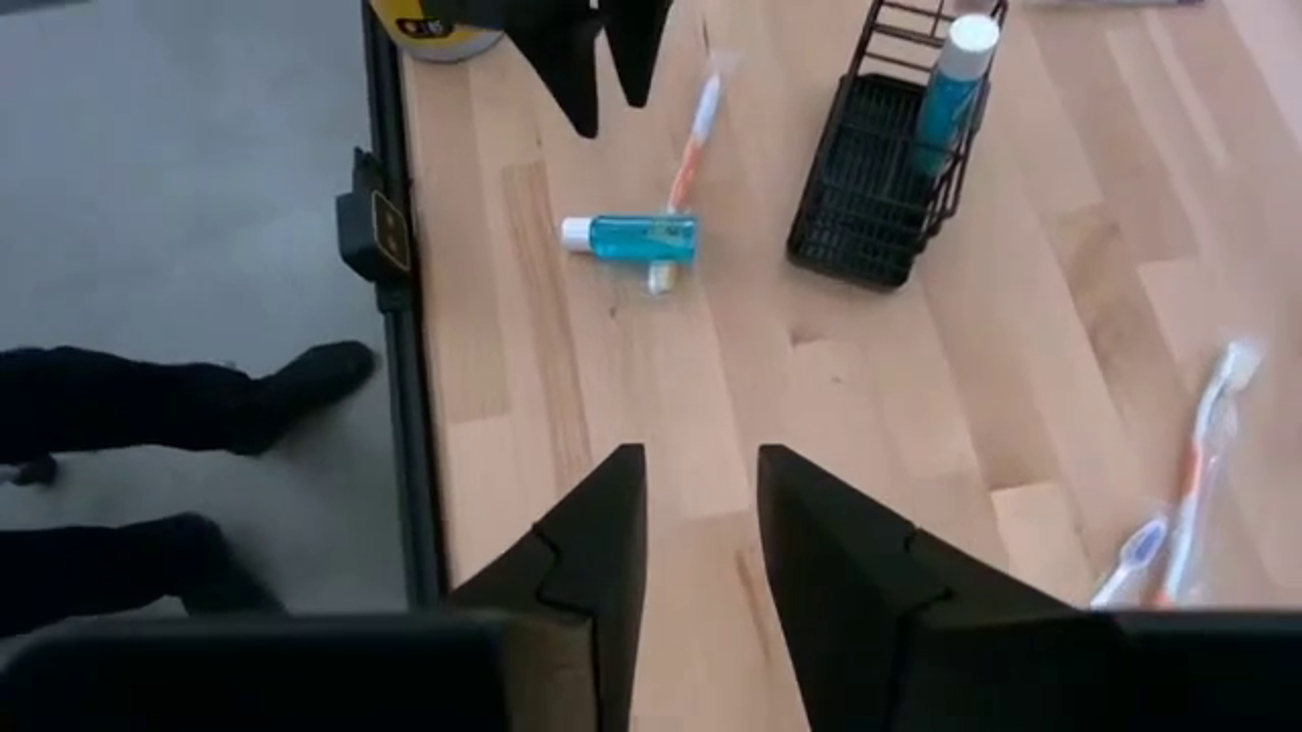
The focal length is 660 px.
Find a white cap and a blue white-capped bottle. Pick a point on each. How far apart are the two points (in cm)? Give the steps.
White cap: pixel (973, 31), depth ≈ 31.3 cm
Blue white-capped bottle: pixel (961, 70), depth ≈ 32.3 cm
Offset in the image plane ≈ 1.4 cm
Depth offset = 32.3 - 31.3 = 1.0 cm
Distance = sqrt(offset in the image plane^2 + depth offset^2) = sqrt(1.4^2 + 1.0^2) = 1.7 cm
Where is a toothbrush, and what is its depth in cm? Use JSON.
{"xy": [1241, 356], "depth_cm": 41.3}
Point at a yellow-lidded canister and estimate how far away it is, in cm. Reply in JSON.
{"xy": [444, 41], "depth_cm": 48.6}
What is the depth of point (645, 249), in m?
0.43
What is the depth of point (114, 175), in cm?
148.4
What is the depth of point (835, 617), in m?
0.08
